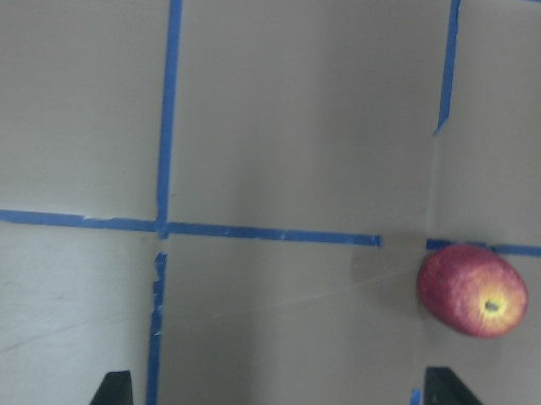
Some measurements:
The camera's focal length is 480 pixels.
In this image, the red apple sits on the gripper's right.
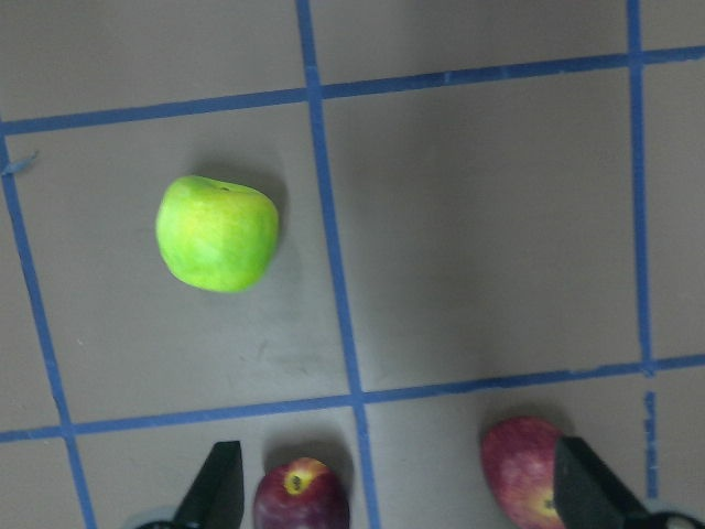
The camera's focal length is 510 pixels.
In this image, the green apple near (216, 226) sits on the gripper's left.
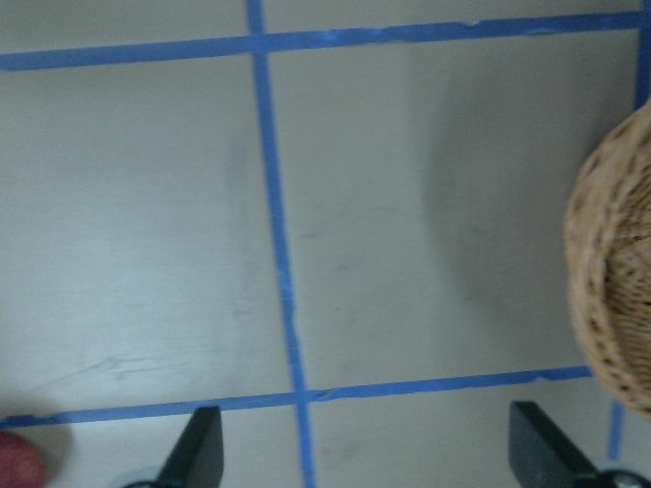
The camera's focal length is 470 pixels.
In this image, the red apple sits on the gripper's left.
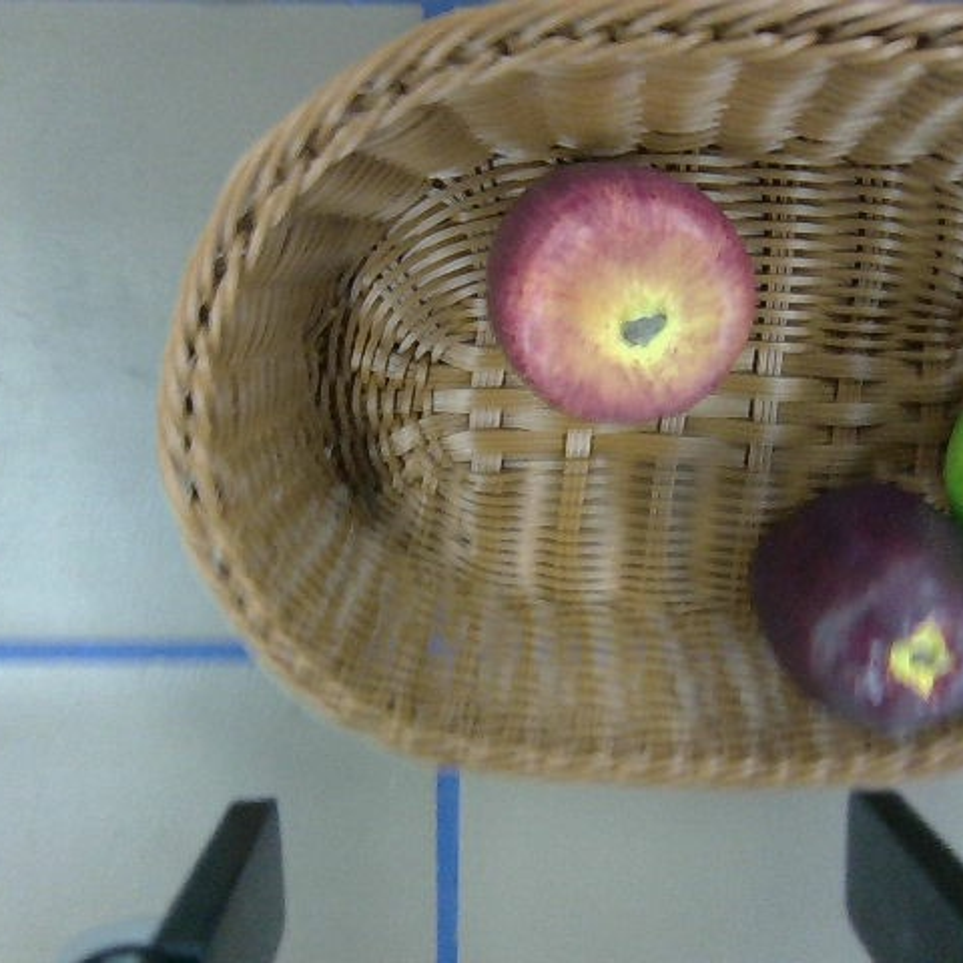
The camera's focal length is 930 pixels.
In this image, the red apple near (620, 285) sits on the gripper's right.
